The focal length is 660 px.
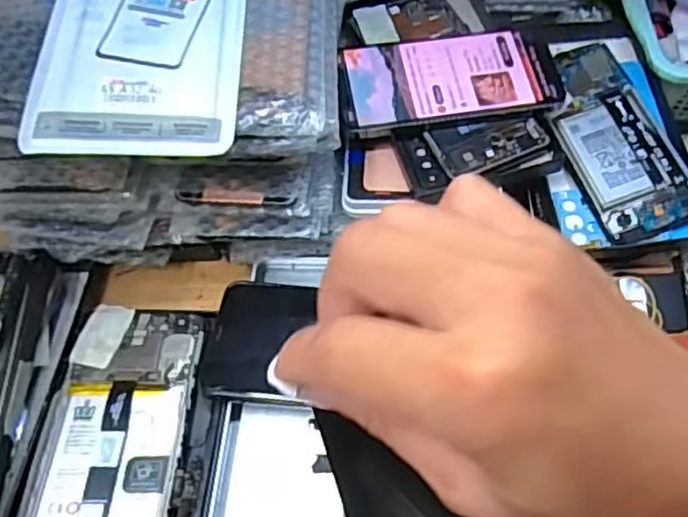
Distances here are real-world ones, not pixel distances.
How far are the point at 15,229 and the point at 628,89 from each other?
1.303ft

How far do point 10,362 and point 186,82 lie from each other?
0.188 m

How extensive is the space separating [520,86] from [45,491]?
35.5cm

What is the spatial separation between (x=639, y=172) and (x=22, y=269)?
0.381m

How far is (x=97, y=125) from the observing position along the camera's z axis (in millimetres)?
339

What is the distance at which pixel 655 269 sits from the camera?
0.424 m

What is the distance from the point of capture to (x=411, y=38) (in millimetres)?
454

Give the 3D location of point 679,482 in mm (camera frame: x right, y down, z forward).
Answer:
(91, 61, 167)

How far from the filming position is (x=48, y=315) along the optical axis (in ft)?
1.435

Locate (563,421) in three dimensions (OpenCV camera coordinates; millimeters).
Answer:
(55, 41, 160)

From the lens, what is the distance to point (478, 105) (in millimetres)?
409

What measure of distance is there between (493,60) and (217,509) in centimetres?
31.5

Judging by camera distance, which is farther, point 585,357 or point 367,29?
point 367,29

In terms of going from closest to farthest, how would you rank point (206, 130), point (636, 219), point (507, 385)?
point (507, 385) → point (206, 130) → point (636, 219)

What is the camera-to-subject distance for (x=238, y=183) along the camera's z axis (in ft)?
1.298

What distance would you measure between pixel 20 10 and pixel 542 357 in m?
0.340

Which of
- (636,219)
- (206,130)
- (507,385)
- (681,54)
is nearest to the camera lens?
(507,385)

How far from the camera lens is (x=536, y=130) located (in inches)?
16.05

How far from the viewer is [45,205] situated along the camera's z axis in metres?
0.411

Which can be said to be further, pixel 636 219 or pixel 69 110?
pixel 636 219

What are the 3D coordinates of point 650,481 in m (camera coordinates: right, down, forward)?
(0.082, 0.060, 0.166)

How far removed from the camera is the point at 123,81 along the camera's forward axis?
34.8 cm

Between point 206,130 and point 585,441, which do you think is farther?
point 206,130
